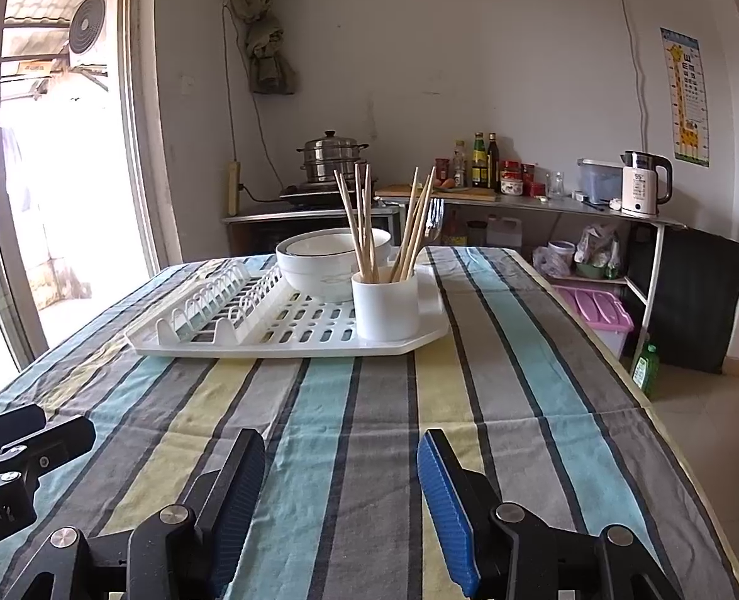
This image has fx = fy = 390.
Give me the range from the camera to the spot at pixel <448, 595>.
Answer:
5.9 in.
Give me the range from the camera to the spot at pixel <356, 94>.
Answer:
66.0 in.
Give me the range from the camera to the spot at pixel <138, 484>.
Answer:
8.6 in.
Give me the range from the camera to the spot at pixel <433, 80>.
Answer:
61.9 in.
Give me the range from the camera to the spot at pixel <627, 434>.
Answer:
9.6 in.
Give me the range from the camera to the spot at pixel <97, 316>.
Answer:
21.6 in.
